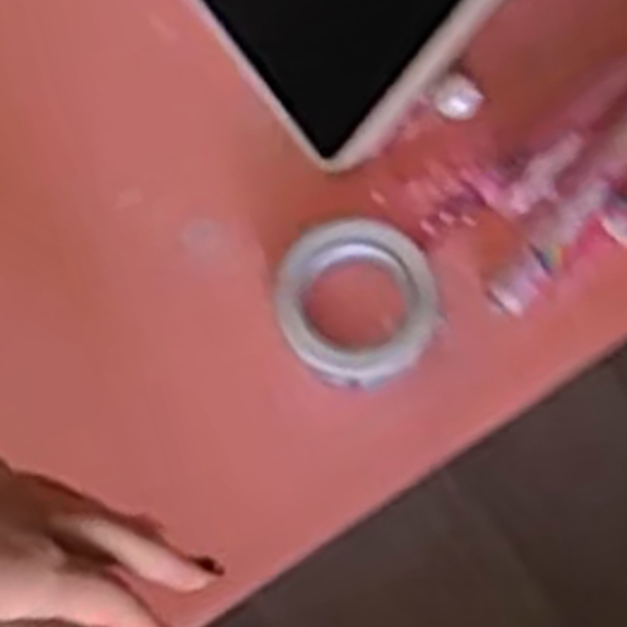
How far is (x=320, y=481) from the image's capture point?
56.8cm

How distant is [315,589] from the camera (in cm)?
57.8

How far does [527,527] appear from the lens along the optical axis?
58.4 cm

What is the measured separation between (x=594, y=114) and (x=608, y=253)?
0.054 metres

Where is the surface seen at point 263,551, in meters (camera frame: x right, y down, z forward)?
(-0.019, 0.089, 0.563)

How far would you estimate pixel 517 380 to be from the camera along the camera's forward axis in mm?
574

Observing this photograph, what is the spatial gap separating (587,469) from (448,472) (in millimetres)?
54

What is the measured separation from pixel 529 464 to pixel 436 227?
0.325 ft

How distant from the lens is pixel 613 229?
57.8 cm

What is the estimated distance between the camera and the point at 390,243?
0.567 metres

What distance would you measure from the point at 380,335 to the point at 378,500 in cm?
6.2

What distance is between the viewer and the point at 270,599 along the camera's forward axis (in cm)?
57.5

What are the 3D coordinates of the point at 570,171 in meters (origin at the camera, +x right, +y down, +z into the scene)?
(0.098, -0.054, 0.579)

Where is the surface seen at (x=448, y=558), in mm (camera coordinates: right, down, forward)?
(52, 95, 584)

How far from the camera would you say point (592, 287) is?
1.904 feet

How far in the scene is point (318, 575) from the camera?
22.81 inches

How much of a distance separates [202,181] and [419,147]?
0.085 meters

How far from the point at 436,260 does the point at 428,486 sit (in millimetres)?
87
